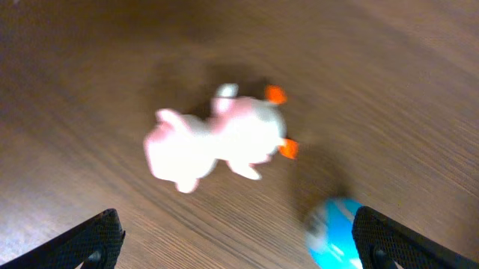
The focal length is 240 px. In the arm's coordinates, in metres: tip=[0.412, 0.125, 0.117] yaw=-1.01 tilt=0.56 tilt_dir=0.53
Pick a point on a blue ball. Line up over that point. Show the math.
Blue ball: pixel (330, 241)
Spot straight below the gripper: (236, 186)
Error right in the image: about 0.066 m
Error up in the image: about -0.033 m
Image right, in the arm's axes = (cos(yaw), sin(yaw)) = (cos(-1.01), sin(-1.01)) = (0.532, -0.847)
Image up, in the arm's axes = (-sin(yaw), cos(yaw)) = (0.847, 0.532)
Move = error right * image right + error up * image up = 0.066 * (0.532, -0.847) + (-0.033) * (0.847, 0.532) = (0.007, -0.073) m
New position = tip + move = (0.412, 0.125) + (0.007, -0.073) = (0.419, 0.052) m
Distance to move = sqrt(0.007^2 + (-0.073)^2) = 0.073 m
Lined up to begin with (within 0.02 m)? 0.073 >= 0.02, so no
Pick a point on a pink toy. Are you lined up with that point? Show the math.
Pink toy: pixel (240, 138)
Spot straight below the gripper: (236, 186)
Error right in the image: about 0.002 m
Error up in the image: about 0.040 m
Image right, in the arm's axes = (cos(yaw), sin(yaw)) = (cos(-1.01), sin(-1.01)) = (0.532, -0.847)
Image up, in the arm's axes = (-sin(yaw), cos(yaw)) = (0.847, 0.532)
Move = error right * image right + error up * image up = 0.002 * (0.532, -0.847) + 0.040 * (0.847, 0.532) = (0.035, 0.020) m
New position = tip + move = (0.412, 0.125) + (0.035, 0.020) = (0.447, 0.145) m
Distance to move = sqrt(0.035^2 + 0.020^2) = 0.040 m
Lined up (within 0.02 m)? 0.040 >= 0.02, so no
